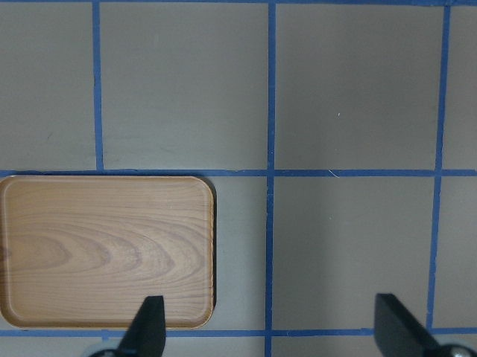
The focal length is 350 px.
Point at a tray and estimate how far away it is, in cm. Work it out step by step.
Location: (93, 245)
Edges: (106, 176), (106, 327)
Size in the image = 327 - 176 = 151 px
True size: about 22.5 cm
Distance from the camera = focal length * true size / size in the image = 350 * 22.5 / 151 = 52.2 cm
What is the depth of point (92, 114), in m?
0.486
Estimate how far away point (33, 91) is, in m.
0.482
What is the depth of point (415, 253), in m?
0.511
